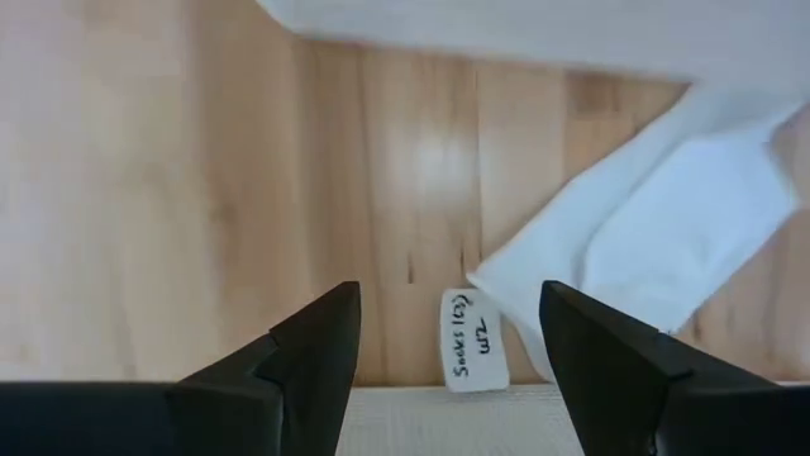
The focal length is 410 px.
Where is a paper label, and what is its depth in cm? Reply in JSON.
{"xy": [475, 341], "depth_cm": 19.9}
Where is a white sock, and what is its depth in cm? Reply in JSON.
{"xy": [658, 241], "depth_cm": 21.3}
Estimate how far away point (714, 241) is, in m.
0.217
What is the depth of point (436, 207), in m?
0.198
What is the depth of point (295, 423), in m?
0.064
